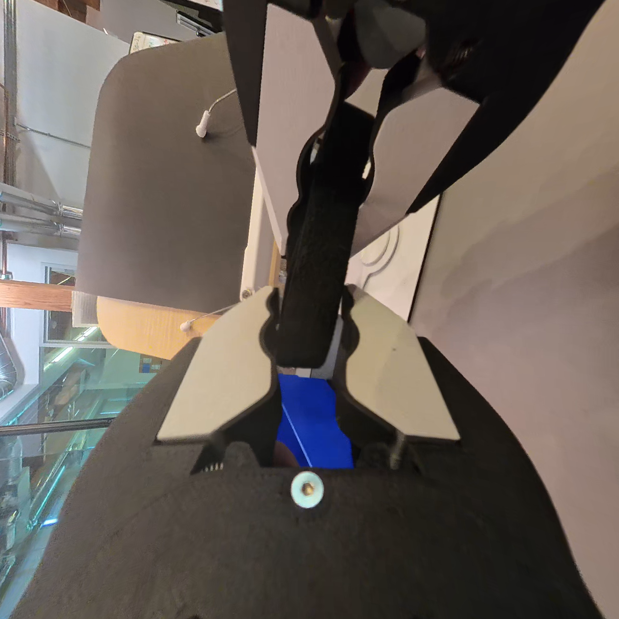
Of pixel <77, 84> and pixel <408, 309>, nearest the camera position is pixel <408, 309>.
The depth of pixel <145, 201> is 296 millimeters.
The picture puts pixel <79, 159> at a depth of 3328 millimeters.
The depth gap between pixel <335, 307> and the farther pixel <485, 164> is 123 millimeters.
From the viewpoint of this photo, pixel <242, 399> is 70 millimeters away.
